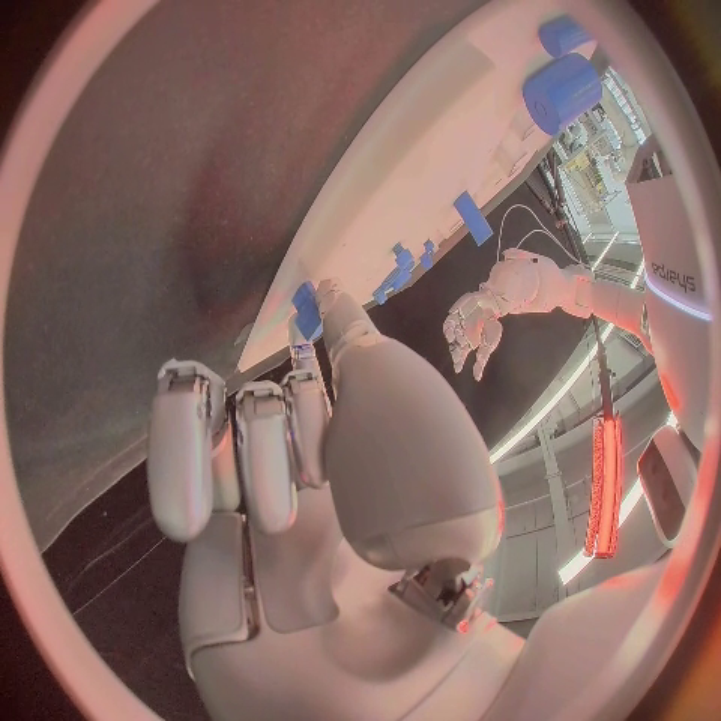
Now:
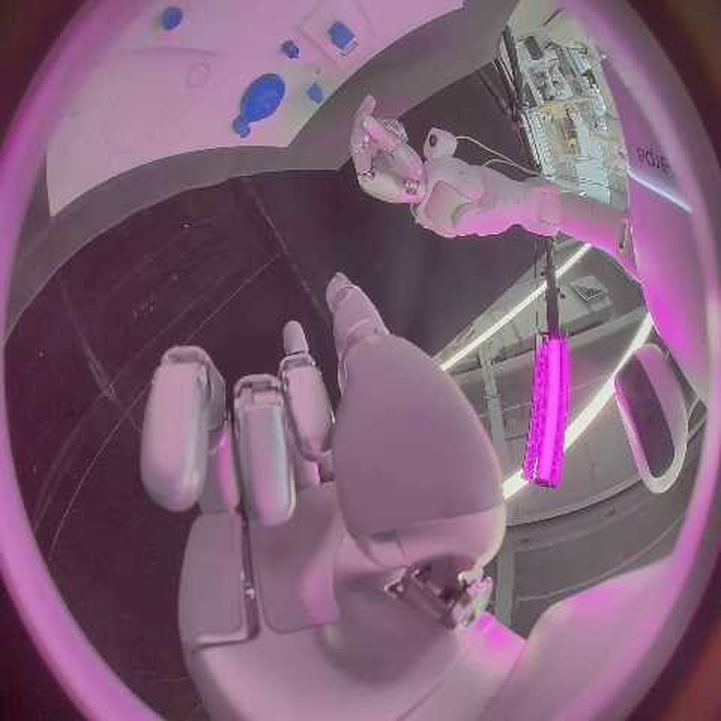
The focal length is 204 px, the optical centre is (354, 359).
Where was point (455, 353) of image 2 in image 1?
[515, 434]
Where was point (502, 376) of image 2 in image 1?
[562, 451]
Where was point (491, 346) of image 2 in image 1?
[550, 420]
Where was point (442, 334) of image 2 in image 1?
[503, 422]
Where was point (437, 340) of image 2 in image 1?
[499, 429]
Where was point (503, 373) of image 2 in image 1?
[563, 448]
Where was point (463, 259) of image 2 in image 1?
[520, 348]
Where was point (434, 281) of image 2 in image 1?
[495, 374]
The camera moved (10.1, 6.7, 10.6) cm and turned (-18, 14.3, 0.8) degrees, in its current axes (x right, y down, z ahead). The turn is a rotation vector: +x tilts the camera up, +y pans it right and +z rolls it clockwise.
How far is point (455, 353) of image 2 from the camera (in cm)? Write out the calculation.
In image 1: (515, 434)
Lens distortion: too large to triangulate
Estimated depth ≈ 251.7 cm
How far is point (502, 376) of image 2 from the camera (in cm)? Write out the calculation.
In image 1: (562, 451)
Lens distortion: too large to triangulate
Estimated depth ≈ 261.1 cm
